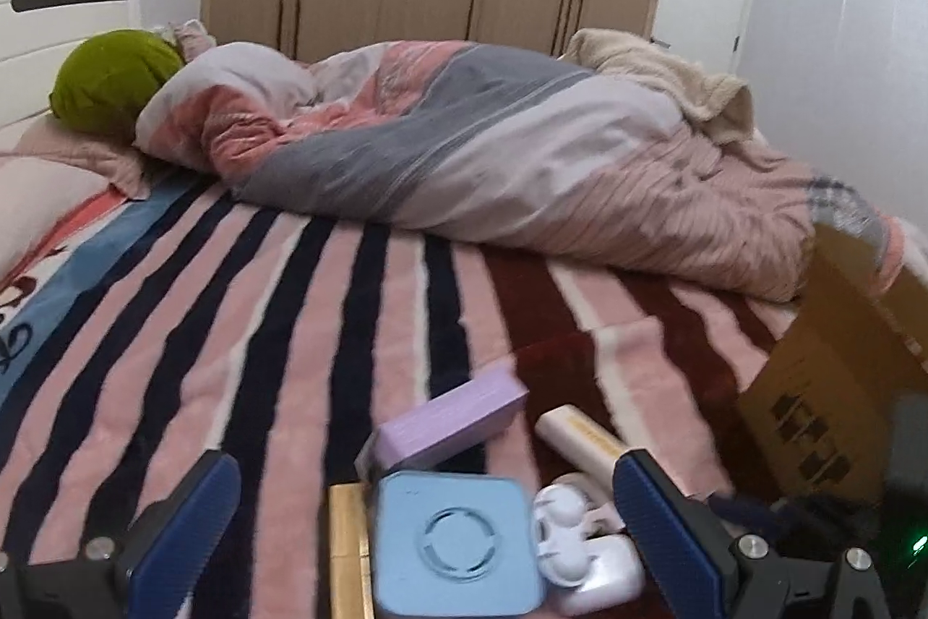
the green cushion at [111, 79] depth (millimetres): 459
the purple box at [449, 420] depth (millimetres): 239
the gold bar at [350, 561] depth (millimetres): 196
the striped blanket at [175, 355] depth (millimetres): 300
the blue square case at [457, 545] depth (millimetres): 195
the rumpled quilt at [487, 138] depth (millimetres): 465
